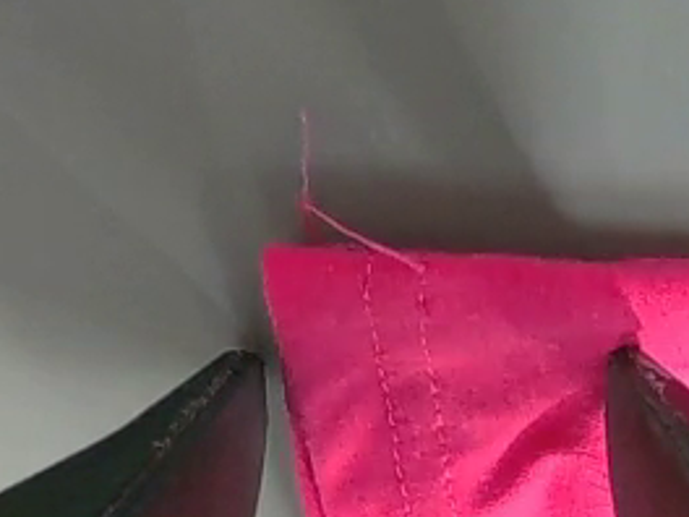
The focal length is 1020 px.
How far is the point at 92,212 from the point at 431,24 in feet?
0.17

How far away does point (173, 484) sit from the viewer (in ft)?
0.33

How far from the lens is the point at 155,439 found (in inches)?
4.28

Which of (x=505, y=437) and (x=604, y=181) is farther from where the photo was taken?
(x=505, y=437)

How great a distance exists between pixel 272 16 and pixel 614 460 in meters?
0.07

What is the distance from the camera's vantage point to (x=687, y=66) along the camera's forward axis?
0.11 metres

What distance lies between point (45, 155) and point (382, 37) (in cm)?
4.6

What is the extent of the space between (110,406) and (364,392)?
42mm

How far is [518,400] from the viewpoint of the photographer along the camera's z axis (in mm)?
147

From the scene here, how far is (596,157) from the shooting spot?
0.399 ft

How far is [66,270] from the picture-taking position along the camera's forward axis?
0.14 m

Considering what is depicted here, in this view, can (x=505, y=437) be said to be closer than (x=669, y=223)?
No

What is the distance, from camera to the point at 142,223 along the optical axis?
0.14 metres

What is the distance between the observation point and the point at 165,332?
15.1 cm

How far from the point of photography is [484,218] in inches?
5.13

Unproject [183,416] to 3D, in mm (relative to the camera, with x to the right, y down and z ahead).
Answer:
(-18, 18, 116)

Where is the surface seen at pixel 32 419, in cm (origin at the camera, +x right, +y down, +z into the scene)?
(-5.0, 2.6, 16.9)

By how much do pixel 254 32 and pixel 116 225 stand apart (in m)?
0.04

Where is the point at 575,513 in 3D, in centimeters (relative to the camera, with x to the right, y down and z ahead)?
(3.7, 4.1, 16.2)
